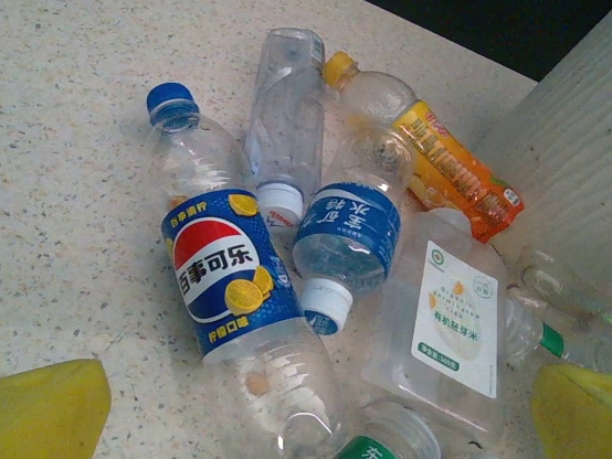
How much farther off is the spot at <537, 448> than the spot at <446, 361>? Answer in a sentence.
Relative to the camera, the spot at <537, 448> is deeper than the spot at <446, 361> by 62 millimeters.
Give me the depth of the spot at <141, 366>. Answer in a sentence.
The distance between the camera and the spot at <141, 366> comes out to 225 millimeters.
Depth difference? the spot at <271, 23> vs. the spot at <486, 425>. Answer in a sentence.
The depth gap between the spot at <486, 425> and the farther spot at <271, 23> is 194 millimeters.
The spot at <534, 105>: more than 200 millimeters from the lens or not? (Y/N)
Y
Estimate the distance between the camera and the spot at <250, 15>. Answer in a sentence.
Along the camera's viewing axis, the spot at <250, 15> is 420 millimeters out.
Estimate the real-world distance between the spot at <534, 105> and the spot at <250, 15>. Answer in a sentence.
The spot at <250, 15> lies at a distance from the spot at <534, 105> of about 283 millimeters.
